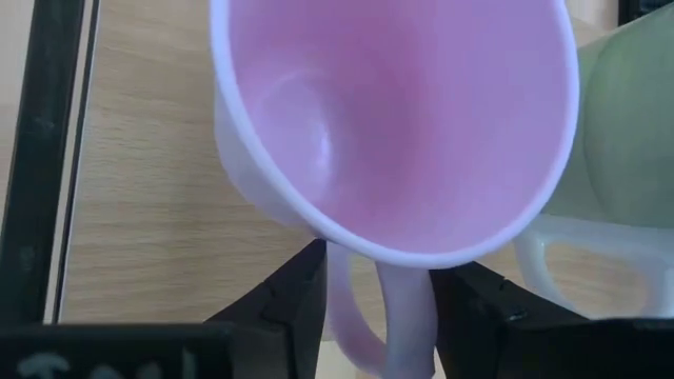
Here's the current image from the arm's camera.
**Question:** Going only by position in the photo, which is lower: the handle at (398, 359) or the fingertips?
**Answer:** The handle at (398, 359)

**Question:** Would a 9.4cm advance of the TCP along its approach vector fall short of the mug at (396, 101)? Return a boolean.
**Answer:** False

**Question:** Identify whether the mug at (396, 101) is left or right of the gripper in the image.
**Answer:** Right

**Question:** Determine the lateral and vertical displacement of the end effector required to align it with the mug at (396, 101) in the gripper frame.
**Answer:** Right: 1.3cm and up: 4.1cm

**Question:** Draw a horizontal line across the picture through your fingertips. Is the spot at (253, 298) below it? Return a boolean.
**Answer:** True

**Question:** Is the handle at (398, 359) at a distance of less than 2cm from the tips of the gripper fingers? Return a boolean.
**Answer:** False

